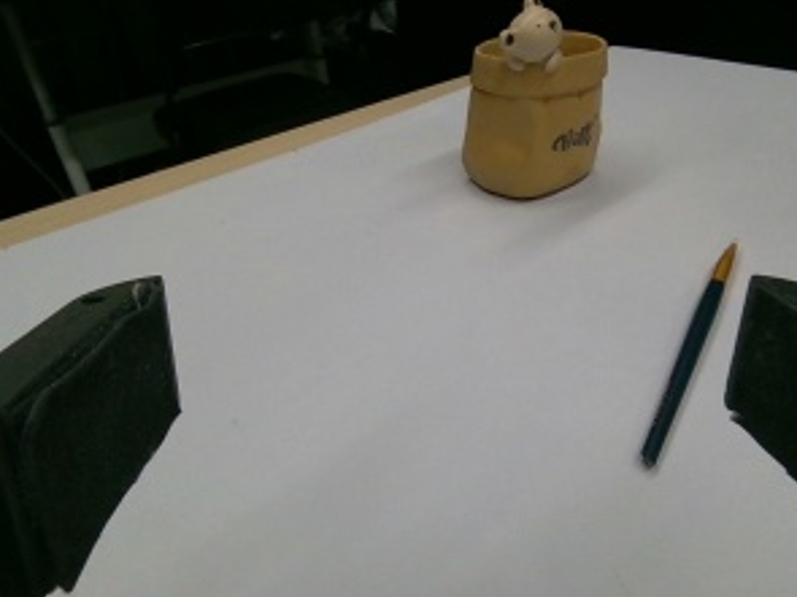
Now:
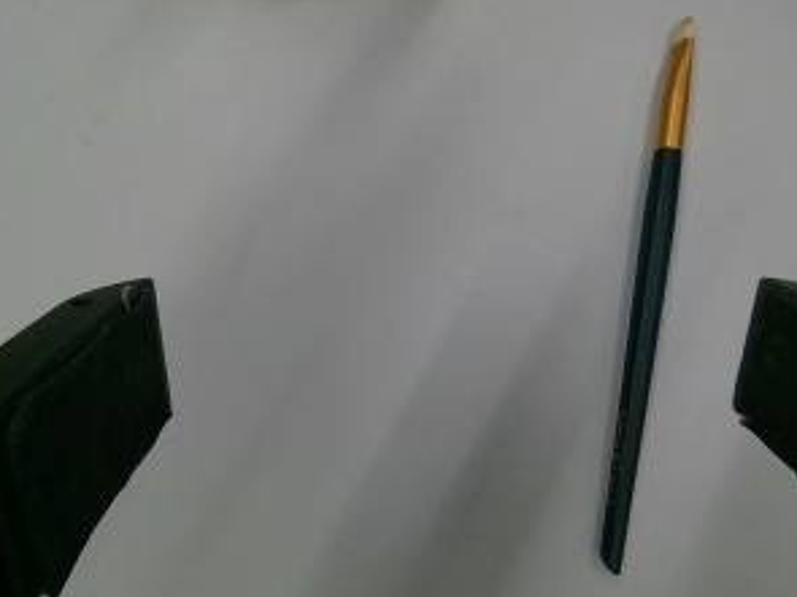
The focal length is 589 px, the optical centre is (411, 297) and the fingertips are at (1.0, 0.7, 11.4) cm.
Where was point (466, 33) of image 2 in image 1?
[598, 233]
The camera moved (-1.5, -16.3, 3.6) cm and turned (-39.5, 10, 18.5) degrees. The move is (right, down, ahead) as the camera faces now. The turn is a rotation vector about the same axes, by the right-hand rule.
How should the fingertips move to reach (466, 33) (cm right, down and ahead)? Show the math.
Match in image 1: (598, 233)
Lens distortion: small
Without the rotation = (598, 233) rotated by (39.5, -10, -18.5) degrees = (418, -357)
Shift in y = -357 - 33 = -390 px
Pixels from centre = -357 - 297 = -654 px
Depth = (focal length * move down - pixels from centre * move ahead) / shift = (589 * (-16.3) - (-654) * 3.6) / (-390) = (-9600.7 - (-2354.4)) / (-390) = -7246.3 / (-390) = 18.6 cm
Right of the camera = (x - centre x) * depth / focal length = (466 - 411) * 18.6 / 589 = 1.7 cm
Down from the camera = (y - centre y) * depth / focal length = (33 - 297) * 18.6 / 589 = -8.3 cm
Offset = (right, down, depth) - fingertips = (1.7, -8.3, 18.6) - (1.0, 0.7, 11.4) = (0.7, -9.0, 7.2) cm
Between the fingers? no
